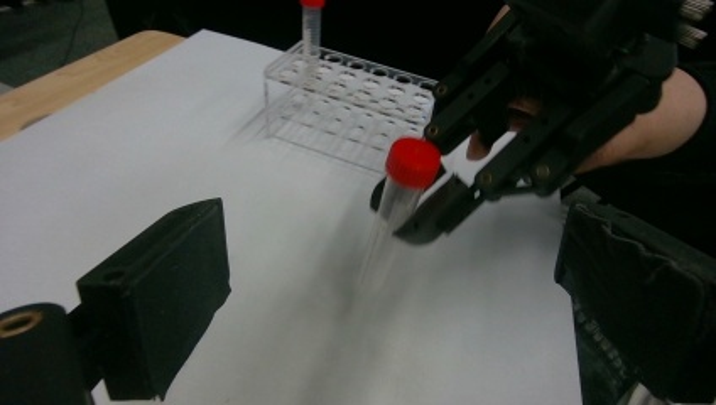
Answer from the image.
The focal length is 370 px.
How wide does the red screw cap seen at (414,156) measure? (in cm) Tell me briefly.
About 2.3 centimetres across.
